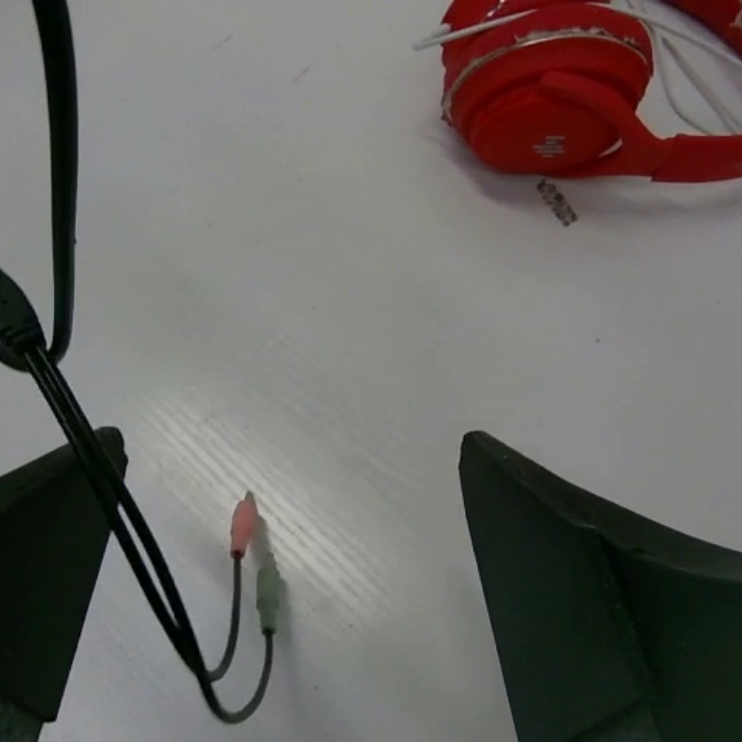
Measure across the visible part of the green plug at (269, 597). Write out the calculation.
Actual size ~ 2.9 cm
Opposite edges: (269, 554), (269, 633)
Size in the image = 633 - 554 = 79 px
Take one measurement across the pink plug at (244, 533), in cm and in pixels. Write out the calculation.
Actual size ~ 2.3 cm
Opposite edges: (244, 498), (244, 555)
Size in the image = 555 - 498 = 57 px
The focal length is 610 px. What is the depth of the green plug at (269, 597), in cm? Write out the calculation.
Distance = focal length * actual size / size in the image = 610 * 2.9 / 79 = 22.4 cm
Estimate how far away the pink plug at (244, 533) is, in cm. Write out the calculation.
Distance = focal length * actual size / size in the image = 610 * 2.3 / 57 = 24.6 cm
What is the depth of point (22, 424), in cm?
28.2
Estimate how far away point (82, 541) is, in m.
0.118
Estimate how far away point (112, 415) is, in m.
0.280
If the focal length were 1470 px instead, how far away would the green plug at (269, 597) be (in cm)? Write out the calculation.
Distance = focal length * actual size / size in the image = 1470 * 2.9 / 79 = 54.0 cm
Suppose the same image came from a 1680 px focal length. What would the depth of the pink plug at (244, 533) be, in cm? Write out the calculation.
Distance = focal length * actual size / size in the image = 1680 * 2.3 / 57 = 67.8 cm
